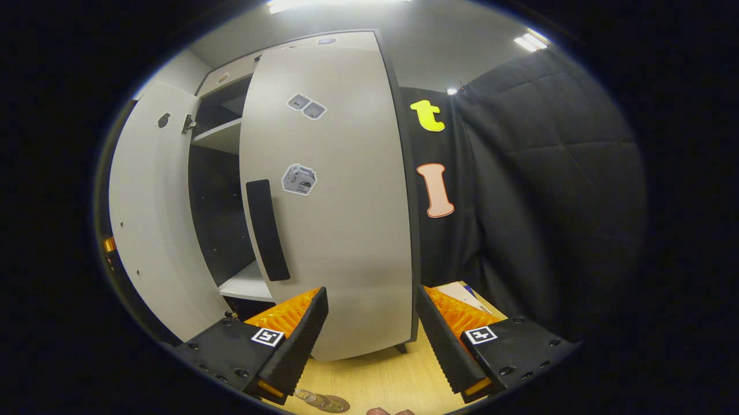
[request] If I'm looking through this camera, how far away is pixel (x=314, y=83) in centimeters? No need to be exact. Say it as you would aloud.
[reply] twenty-two centimetres
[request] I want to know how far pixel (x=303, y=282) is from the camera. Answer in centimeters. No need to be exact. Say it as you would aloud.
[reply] twenty-six centimetres
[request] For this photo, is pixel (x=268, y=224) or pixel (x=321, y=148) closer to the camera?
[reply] pixel (x=268, y=224)
